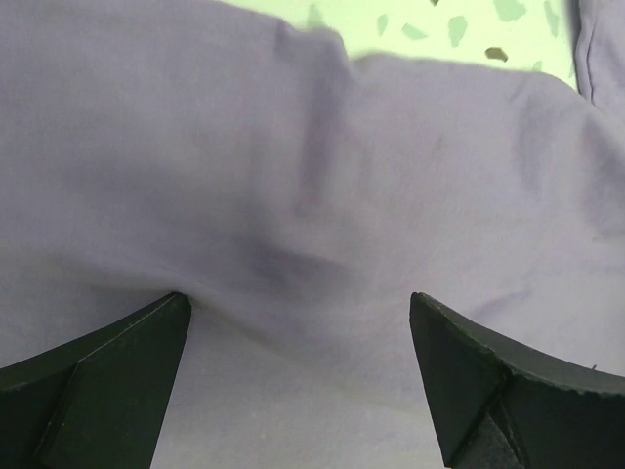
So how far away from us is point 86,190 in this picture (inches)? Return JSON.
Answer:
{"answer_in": 5.1}
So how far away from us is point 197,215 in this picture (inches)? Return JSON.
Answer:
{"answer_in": 5.6}
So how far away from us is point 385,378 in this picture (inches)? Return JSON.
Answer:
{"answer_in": 7.2}
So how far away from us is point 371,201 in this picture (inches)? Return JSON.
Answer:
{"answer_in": 6.6}
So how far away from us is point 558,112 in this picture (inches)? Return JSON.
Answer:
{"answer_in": 7.8}
